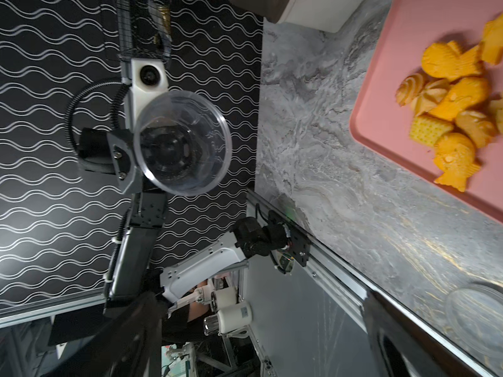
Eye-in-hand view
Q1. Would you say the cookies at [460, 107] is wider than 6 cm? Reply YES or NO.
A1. NO

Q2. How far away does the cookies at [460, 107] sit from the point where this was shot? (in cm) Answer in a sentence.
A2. The camera is separated from the cookies at [460, 107] by 22.9 cm.

